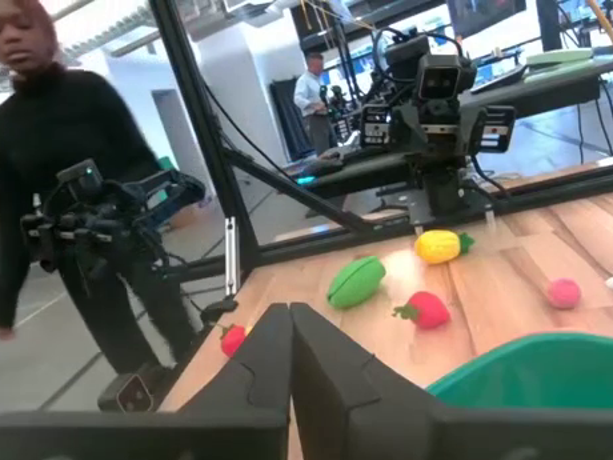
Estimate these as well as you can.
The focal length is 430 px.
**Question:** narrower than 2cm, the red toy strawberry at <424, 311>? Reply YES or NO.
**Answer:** NO.

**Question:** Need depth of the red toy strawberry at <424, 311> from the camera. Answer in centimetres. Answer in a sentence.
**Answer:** The red toy strawberry at <424, 311> appears at a camera distance of 45.0cm.

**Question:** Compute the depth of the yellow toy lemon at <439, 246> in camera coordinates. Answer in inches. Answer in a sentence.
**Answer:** The distance between the lens and the yellow toy lemon at <439, 246> is 22.6in.

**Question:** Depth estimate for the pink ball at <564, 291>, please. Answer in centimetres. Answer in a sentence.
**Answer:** From the viewpoint of this photo, the pink ball at <564, 291> is 40.9cm away.

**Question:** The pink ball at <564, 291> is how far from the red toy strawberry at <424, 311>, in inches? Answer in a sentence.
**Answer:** The red toy strawberry at <424, 311> and the pink ball at <564, 291> sit about 5.0in from each other.

